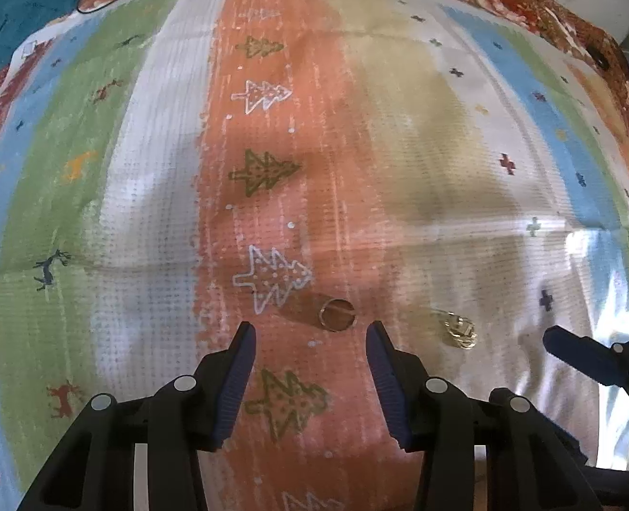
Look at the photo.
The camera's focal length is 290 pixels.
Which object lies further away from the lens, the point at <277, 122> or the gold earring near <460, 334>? The point at <277, 122>
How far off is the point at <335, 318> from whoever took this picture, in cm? 15.4 cm
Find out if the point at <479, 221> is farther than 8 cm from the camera Yes
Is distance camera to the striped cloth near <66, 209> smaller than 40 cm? Yes
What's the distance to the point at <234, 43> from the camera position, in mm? 207 mm
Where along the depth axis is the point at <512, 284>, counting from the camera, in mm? 168 mm
